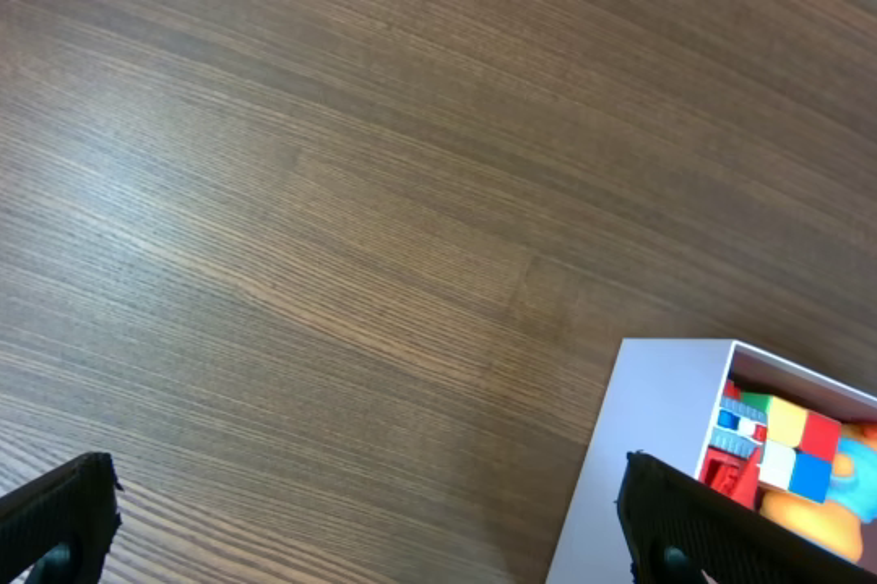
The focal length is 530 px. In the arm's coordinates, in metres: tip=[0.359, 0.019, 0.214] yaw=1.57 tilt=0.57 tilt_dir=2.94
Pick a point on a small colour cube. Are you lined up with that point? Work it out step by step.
Small colour cube: at (812, 469)
Spot straight below the gripper: (320, 388)
Gap right in the picture ≈ 0.282 m
Gap up in the picture ≈ -0.043 m
Picture right, in the arm's axes = (cos(yaw), sin(yaw)) = (cos(1.57), sin(1.57)) = (0.001, 1.000)
Picture up, in the arm's axes = (-sin(yaw), cos(yaw)) = (-1.000, 0.001)
Move = gap right * picture right + gap up * picture up = 0.282 * (0.001, 1.000) + (-0.043) * (-1.000, 0.001) = (0.043, 0.282) m
Target = tip + move = (0.359, 0.019) + (0.043, 0.282) = (0.402, 0.301) m
Length of the move = sqrt(0.043^2 + 0.282^2) = 0.285 m
Lined up (within 0.02 m)? 0.285 >= 0.02, so no
